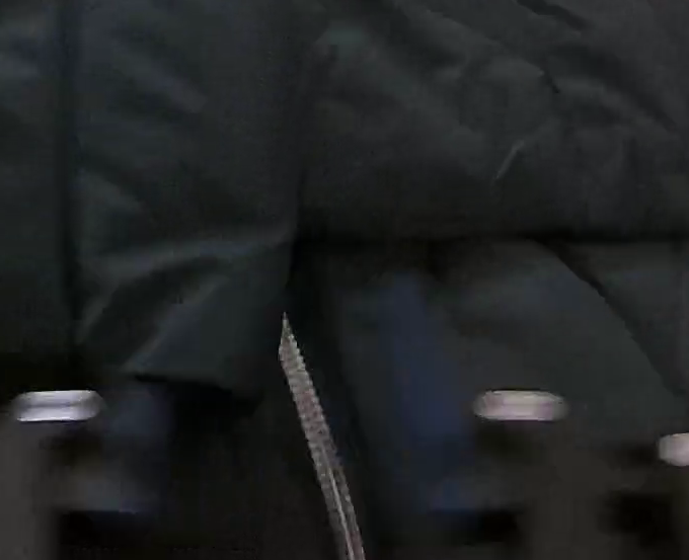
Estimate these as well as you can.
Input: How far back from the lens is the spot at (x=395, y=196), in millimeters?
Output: roughly 151 millimeters
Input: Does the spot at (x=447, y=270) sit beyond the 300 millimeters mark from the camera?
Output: no
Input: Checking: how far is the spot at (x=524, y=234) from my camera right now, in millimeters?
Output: roughly 177 millimeters
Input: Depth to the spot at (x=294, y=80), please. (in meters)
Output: roughly 0.13 meters
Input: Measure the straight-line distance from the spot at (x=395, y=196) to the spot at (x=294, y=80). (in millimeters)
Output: roughly 38 millimeters
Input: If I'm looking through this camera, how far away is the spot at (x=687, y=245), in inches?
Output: roughly 8 inches
